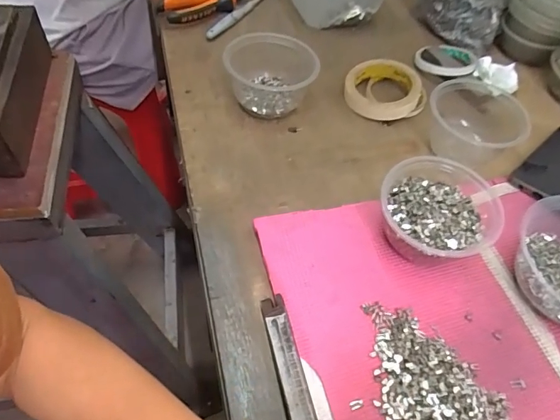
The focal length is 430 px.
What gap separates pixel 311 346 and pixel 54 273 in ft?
1.299

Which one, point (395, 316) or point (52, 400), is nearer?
point (52, 400)

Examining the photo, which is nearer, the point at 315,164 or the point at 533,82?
the point at 315,164

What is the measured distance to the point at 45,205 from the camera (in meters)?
0.496

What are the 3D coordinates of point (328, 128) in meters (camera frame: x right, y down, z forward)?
(0.062, -0.103, 0.547)

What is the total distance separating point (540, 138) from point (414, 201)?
0.261 metres

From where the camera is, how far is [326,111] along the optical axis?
0.569 metres

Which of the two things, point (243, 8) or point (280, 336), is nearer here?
point (280, 336)

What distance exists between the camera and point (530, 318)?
0.408 meters

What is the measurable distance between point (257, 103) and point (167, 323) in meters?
0.591

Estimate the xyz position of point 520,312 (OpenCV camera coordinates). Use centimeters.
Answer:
(22.8, 9.7, 41.2)

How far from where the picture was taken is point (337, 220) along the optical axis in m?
0.457

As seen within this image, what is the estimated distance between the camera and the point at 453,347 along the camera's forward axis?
384 mm

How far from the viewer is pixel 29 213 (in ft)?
1.608

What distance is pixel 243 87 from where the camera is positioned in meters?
0.552

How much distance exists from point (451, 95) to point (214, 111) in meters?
0.317

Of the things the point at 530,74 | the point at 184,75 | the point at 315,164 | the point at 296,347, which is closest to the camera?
the point at 296,347

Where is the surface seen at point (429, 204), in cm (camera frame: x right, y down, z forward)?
(14.5, -0.5, 42.2)

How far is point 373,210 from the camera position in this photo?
1.546 ft

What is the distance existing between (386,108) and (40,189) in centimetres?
43.1

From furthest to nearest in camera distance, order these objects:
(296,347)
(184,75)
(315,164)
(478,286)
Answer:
(184,75), (315,164), (478,286), (296,347)

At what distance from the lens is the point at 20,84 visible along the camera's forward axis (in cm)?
50.5

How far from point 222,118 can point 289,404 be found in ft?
1.145
